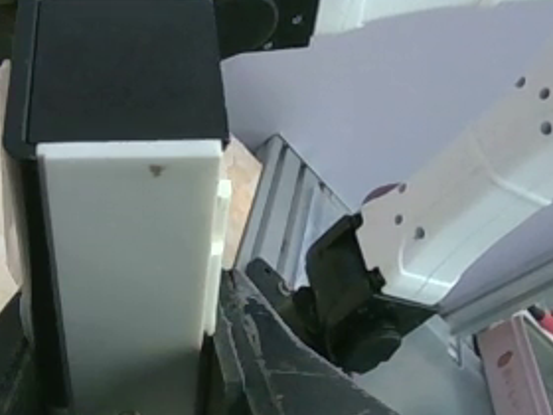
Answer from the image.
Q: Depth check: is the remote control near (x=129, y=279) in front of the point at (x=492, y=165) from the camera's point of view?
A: Yes.
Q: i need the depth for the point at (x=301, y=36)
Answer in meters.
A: Around 0.361 meters.
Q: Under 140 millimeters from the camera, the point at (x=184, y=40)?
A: Yes.
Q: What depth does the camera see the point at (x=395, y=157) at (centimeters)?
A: Approximately 92.6 centimeters.
